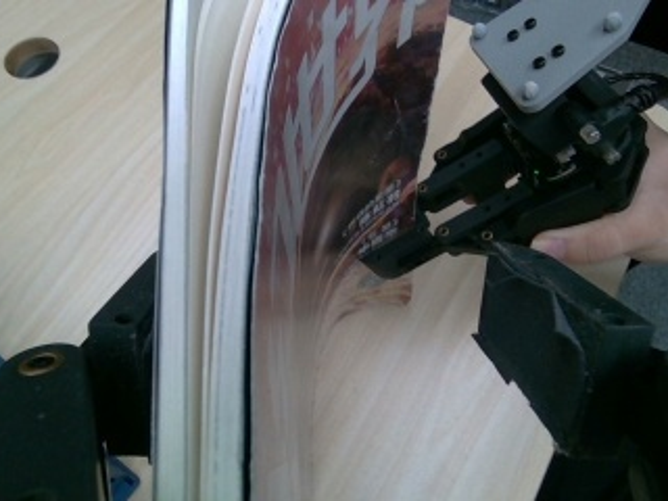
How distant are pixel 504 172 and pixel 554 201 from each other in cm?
4.4

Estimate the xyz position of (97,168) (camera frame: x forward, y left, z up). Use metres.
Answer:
(0.352, 0.190, 0.066)

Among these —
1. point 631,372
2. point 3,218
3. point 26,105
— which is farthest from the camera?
point 26,105

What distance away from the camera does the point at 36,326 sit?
30.1cm

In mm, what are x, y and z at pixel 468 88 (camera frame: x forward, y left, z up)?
(396, -115, 139)

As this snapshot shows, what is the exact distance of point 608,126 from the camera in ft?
0.60

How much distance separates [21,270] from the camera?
31.6 centimetres

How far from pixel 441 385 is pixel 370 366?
0.05 metres

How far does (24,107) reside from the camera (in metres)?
0.37

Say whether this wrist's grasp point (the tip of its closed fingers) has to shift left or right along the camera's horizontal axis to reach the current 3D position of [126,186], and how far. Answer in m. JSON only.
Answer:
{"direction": "left", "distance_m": 0.166}

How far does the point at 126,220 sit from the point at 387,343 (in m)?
0.21

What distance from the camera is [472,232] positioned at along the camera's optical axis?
0.23 m

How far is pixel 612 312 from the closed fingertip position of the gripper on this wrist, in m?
0.06

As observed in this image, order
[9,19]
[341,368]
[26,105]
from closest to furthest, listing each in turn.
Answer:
[341,368], [26,105], [9,19]

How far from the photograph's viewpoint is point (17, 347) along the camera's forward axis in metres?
0.29

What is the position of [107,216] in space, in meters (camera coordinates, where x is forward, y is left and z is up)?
(0.336, 0.173, 0.026)

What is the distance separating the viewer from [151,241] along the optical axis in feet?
1.08

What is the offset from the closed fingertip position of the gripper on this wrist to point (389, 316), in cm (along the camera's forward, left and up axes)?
(20.1, -3.4, -3.8)

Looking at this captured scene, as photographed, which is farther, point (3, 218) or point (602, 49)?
point (3, 218)

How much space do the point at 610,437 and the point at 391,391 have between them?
0.23 meters

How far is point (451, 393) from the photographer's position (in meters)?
0.30

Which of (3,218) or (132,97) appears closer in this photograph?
(3,218)

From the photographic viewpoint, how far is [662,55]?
118.6cm

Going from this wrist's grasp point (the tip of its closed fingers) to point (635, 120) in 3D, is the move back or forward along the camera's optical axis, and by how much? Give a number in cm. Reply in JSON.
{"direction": "forward", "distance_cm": 8.5}

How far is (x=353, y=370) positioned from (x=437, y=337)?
61 millimetres

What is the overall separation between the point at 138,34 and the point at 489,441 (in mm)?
441
